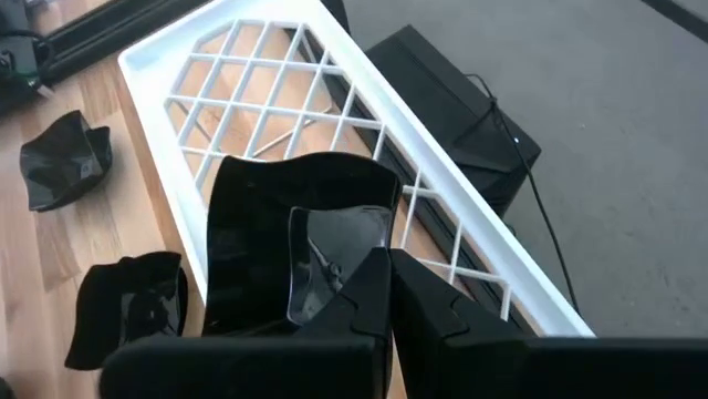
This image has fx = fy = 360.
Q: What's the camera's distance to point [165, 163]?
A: around 209 mm
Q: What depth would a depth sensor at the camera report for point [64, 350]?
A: around 339 mm
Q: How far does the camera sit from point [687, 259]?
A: around 1027 mm
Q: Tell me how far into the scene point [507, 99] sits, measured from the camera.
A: around 1330 mm
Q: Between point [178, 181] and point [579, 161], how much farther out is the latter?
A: around 991 mm
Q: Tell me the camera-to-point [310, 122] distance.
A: around 387 mm
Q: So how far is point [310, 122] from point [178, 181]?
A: around 205 mm
